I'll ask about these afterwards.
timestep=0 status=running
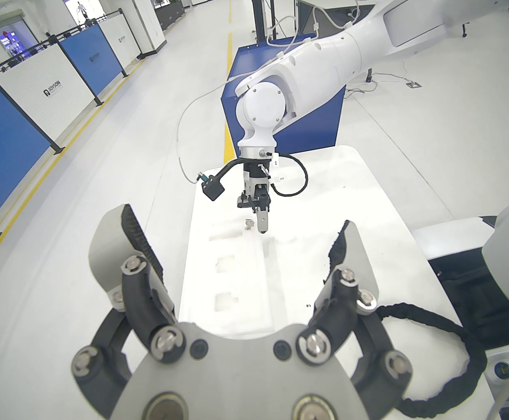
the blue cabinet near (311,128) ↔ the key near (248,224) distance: 0.45 m
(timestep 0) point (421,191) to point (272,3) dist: 3.96 m
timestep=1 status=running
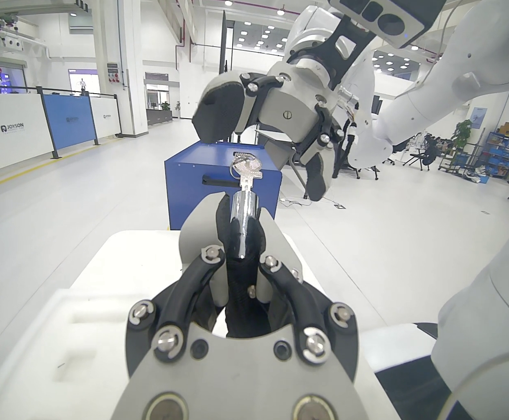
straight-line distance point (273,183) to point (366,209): 2.49 m
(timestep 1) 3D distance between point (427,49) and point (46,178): 9.07 m
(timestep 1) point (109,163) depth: 3.15 m
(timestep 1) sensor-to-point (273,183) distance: 0.69 m
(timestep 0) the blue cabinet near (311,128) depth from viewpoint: 0.73 m
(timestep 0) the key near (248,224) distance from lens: 0.54 m
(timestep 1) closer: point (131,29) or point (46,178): Point (46,178)
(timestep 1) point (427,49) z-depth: 5.12 m
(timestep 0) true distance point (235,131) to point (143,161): 1.65 m
